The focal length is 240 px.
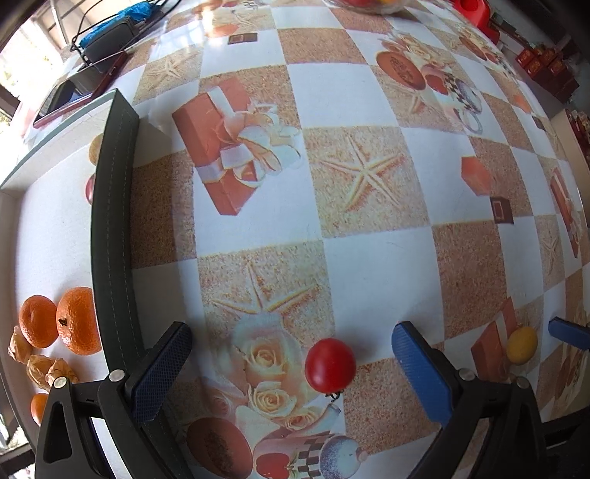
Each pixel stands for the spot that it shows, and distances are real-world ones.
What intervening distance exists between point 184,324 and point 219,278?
0.03 m

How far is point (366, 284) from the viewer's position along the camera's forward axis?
107mm

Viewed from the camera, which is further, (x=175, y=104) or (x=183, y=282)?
(x=175, y=104)

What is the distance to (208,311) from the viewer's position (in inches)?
4.07

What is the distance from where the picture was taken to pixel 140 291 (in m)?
0.10

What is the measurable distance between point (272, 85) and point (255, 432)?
202 millimetres

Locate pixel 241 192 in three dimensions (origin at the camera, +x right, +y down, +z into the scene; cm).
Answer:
(-2.7, -2.3, 11.4)

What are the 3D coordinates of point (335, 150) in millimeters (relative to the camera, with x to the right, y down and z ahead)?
(22, -48, 120)

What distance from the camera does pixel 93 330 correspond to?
7.6cm

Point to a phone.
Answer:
(76, 93)

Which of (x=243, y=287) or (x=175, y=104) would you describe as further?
(x=175, y=104)

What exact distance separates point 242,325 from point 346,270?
5.5cm

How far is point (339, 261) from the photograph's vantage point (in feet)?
0.36

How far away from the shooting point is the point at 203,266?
4.22 inches

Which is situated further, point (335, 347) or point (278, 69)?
point (278, 69)

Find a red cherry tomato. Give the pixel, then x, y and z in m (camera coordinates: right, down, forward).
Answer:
(330, 364), at (0.014, 0.049, 0.084)

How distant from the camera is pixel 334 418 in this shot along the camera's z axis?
0.306ft

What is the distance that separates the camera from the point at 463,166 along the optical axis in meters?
0.12

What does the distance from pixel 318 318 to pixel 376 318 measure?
0.094ft
